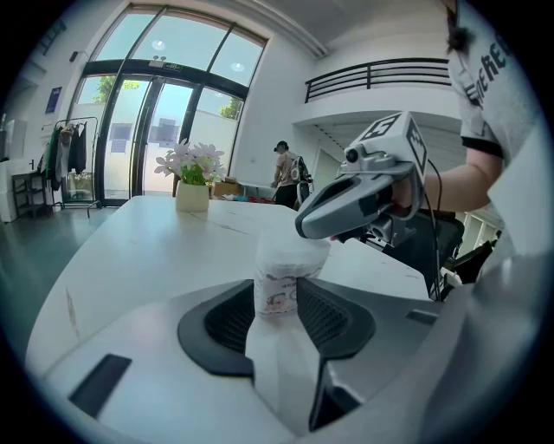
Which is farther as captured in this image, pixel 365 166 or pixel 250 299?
pixel 365 166

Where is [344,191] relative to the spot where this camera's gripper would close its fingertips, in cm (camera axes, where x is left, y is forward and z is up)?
(-5.9, 0.7, 8.0)

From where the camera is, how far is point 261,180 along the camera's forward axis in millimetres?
2764

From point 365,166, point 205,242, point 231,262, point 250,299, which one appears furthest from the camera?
point 205,242

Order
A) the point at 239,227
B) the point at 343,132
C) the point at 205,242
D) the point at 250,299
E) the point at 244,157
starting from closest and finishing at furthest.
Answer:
the point at 250,299
the point at 205,242
the point at 239,227
the point at 244,157
the point at 343,132

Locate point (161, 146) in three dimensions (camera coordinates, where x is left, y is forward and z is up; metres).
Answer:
(1.989, 1.675, 1.265)

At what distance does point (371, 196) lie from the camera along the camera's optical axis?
9.9 centimetres

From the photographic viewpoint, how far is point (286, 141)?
275.8cm

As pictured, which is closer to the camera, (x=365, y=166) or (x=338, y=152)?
(x=365, y=166)

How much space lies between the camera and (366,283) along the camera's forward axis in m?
0.204

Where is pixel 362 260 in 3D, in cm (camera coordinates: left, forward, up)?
(-22.7, 29.5, -11.0)

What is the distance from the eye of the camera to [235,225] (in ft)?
1.093

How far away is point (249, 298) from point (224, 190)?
7.144 feet

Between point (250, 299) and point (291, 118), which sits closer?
point (250, 299)

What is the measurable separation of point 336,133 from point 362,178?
397.1cm

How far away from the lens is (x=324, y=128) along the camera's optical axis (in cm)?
297.6

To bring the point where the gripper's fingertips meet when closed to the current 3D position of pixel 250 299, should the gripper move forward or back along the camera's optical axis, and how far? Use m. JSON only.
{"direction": "back", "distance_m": 0.022}

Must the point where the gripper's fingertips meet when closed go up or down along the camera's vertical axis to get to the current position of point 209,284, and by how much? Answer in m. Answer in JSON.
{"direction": "down", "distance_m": 0.027}

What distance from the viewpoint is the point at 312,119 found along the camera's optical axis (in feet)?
7.662

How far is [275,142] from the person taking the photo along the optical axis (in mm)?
2630

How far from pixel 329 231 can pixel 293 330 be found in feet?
0.345

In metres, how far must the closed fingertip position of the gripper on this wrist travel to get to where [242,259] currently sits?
0.114

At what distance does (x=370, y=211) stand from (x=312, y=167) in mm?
3797

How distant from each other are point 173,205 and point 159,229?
0.180 meters

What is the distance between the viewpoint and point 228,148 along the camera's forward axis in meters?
2.399

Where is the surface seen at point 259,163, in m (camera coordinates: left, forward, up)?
(0.333, 2.614, 1.154)

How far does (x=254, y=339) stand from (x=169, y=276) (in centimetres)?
12.4
